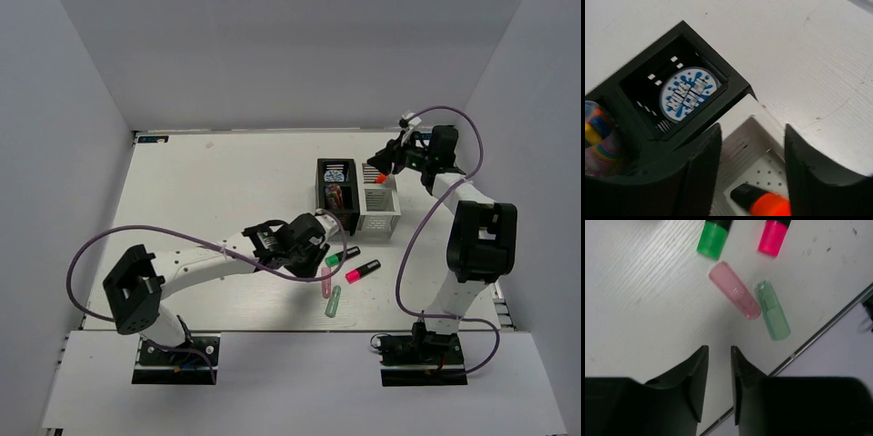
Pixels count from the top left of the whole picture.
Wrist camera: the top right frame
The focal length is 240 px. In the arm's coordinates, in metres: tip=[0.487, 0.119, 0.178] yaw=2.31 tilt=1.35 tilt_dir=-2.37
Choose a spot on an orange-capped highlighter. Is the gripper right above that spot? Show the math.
Orange-capped highlighter: pixel (764, 205)
Going straight down, the gripper lands at: (774, 171)
Offset right in the picture: about 0.001 m
Offset up in the picture: about -0.040 m
Picture right, in the arm's axes = (cos(yaw), sin(yaw)) = (cos(2.31), sin(2.31)) = (-0.674, 0.739)
Picture up, in the arm's axes = (-sin(yaw), cos(yaw)) = (-0.739, -0.674)
Move = offset right * picture right + offset up * picture up = 0.001 * (-0.674, 0.739) + (-0.040) * (-0.739, -0.674) = (0.029, 0.028) m
Target = tip + move = (0.487, 0.119) + (0.029, 0.028) = (0.516, 0.147) m
Length of the move = sqrt(0.029^2 + 0.028^2) = 0.040 m
Lined up (within 0.02 m)? 0.040 >= 0.02, so no
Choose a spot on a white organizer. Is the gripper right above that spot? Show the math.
White organizer: pixel (749, 155)
Going straight down, the gripper lands at: (774, 171)
Offset right in the picture: about -0.022 m
Offset up in the picture: about 0.010 m
Picture right, in the arm's axes = (cos(yaw), sin(yaw)) = (cos(2.31), sin(2.31)) = (-0.674, 0.739)
Picture up, in the arm's axes = (-sin(yaw), cos(yaw)) = (-0.739, -0.674)
Move = offset right * picture right + offset up * picture up = -0.022 * (-0.674, 0.739) + 0.010 * (-0.739, -0.674) = (0.007, -0.023) m
Target = tip + move = (0.487, 0.119) + (0.007, -0.023) = (0.494, 0.096) m
Length of the move = sqrt(0.007^2 + (-0.023)^2) = 0.024 m
Lined up (within 0.02 m)? 0.024 >= 0.02, so no
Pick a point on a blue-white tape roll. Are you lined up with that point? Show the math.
Blue-white tape roll: pixel (689, 94)
Going straight down, the gripper lands at: (774, 171)
Offset right in the picture: about -0.077 m
Offset up in the picture: about 0.064 m
Picture right, in the arm's axes = (cos(yaw), sin(yaw)) = (cos(2.31), sin(2.31)) = (-0.674, 0.739)
Picture up, in the arm's axes = (-sin(yaw), cos(yaw)) = (-0.739, -0.674)
Move = offset right * picture right + offset up * picture up = -0.077 * (-0.674, 0.739) + 0.064 * (-0.739, -0.674) = (0.005, -0.100) m
Target = tip + move = (0.487, 0.119) + (0.005, -0.100) = (0.492, 0.019) m
Length of the move = sqrt(0.005^2 + (-0.100)^2) = 0.100 m
Lined up (within 0.02 m)? 0.100 >= 0.02, so no
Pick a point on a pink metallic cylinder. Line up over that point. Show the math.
Pink metallic cylinder: pixel (589, 135)
Going straight down, the gripper lands at: (774, 171)
Offset right in the picture: about -0.131 m
Offset up in the picture: about 0.007 m
Picture right, in the arm's axes = (cos(yaw), sin(yaw)) = (cos(2.31), sin(2.31)) = (-0.674, 0.739)
Picture up, in the arm's axes = (-sin(yaw), cos(yaw)) = (-0.739, -0.674)
Move = offset right * picture right + offset up * picture up = -0.131 * (-0.674, 0.739) + 0.007 * (-0.739, -0.674) = (0.083, -0.102) m
Target = tip + move = (0.487, 0.119) + (0.083, -0.102) = (0.570, 0.017) m
Length of the move = sqrt(0.083^2 + (-0.102)^2) = 0.132 m
Lined up before moving (within 0.02 m)? 0.132 >= 0.02, so no
